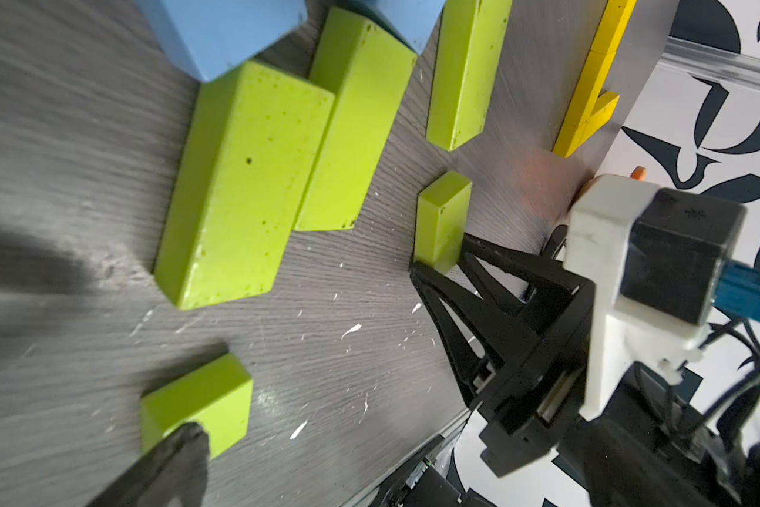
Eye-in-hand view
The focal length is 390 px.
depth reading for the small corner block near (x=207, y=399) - 12 centimetres.
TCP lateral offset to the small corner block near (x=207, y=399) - Left: 6 centimetres.
